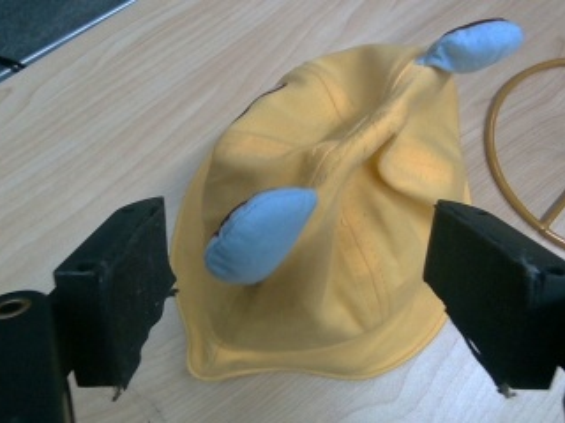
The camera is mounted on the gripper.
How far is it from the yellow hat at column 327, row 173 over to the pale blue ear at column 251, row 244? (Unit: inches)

roughly 1.6 in

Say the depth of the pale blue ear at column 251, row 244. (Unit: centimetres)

It's roughly 11.7 cm from the lens.

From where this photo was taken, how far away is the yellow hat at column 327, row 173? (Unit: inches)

Around 5.3 in.

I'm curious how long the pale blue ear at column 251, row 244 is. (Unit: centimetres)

About 3.9 cm.

